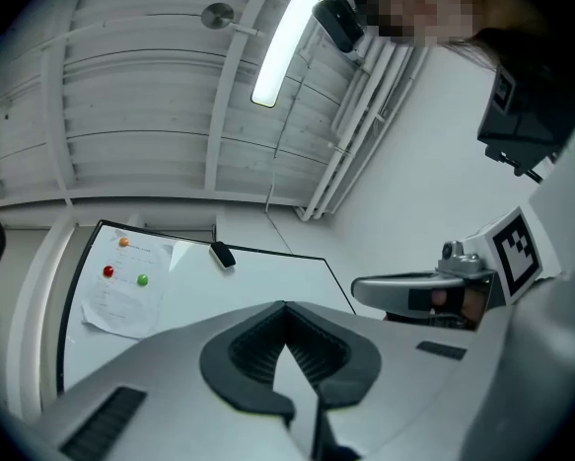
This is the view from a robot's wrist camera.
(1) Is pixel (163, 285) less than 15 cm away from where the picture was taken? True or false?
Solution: False.
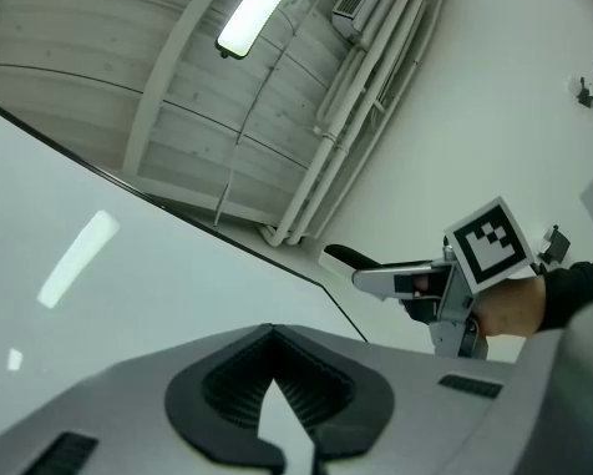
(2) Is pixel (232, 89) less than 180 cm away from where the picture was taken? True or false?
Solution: True.
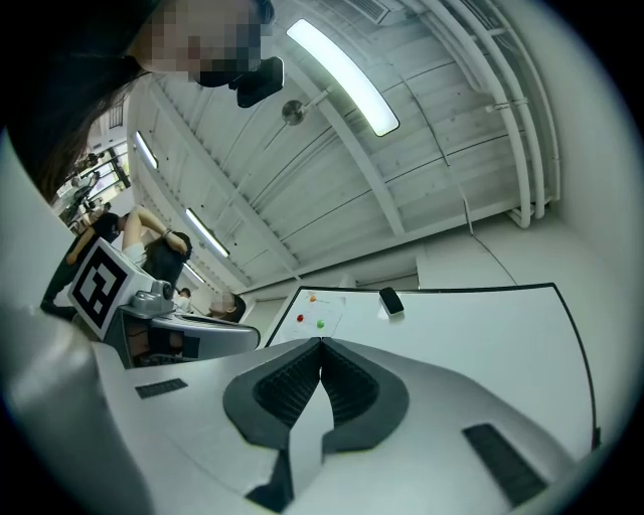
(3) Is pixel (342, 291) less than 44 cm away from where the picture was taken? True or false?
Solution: False.
